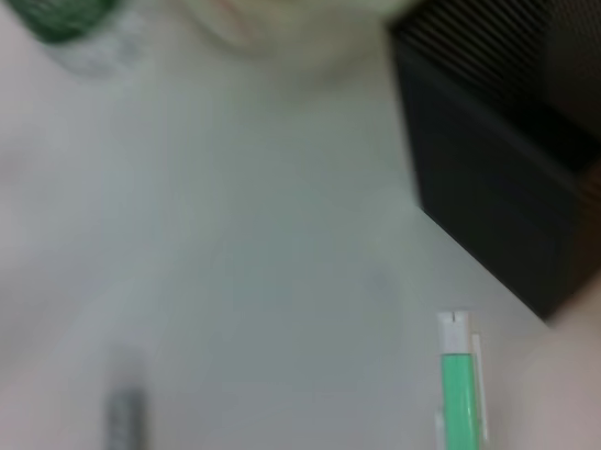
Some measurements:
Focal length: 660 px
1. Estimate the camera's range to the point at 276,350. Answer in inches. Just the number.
10.7
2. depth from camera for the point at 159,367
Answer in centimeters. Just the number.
28.2
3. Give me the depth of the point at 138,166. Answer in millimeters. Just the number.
327
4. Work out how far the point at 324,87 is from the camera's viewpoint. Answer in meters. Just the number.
0.321
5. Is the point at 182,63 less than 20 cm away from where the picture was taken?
No.
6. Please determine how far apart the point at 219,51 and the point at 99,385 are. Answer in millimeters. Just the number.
175
